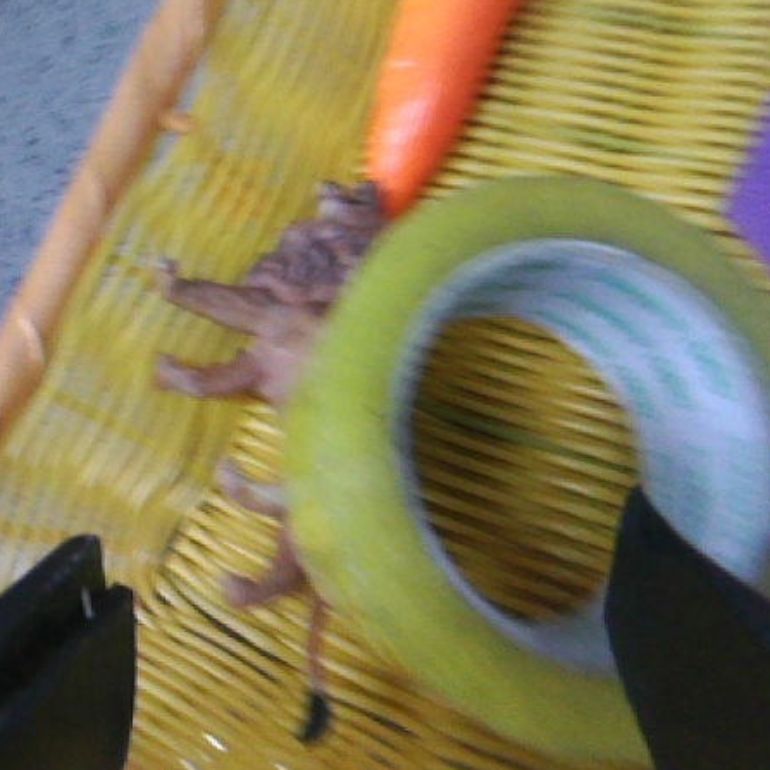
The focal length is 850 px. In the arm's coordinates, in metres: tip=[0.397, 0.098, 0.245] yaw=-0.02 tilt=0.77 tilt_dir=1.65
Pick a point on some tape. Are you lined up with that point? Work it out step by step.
Tape: at (371, 483)
Where the gripper would land if lowered straight down: (391, 623)
Error right in the image ≈ -0.002 m
Error up in the image ≈ 0.024 m
Image right, in the arm's axes = (cos(yaw), sin(yaw)) = (cos(-0.02), sin(-0.02)) = (1.000, -0.020)
Image up, in the arm's axes = (-sin(yaw), cos(yaw)) = (0.020, 1.000)
Move = error right * image right + error up * image up = -0.002 * (1.000, -0.020) + 0.024 * (0.020, 1.000) = (-0.002, 0.024) m
New position = tip + move = (0.397, 0.098) + (-0.002, 0.024) = (0.395, 0.122) m
Length of the move = sqrt((-0.002)^2 + 0.024^2) = 0.024 m
Lined up (within 0.02 m)? 0.024 >= 0.02, so no
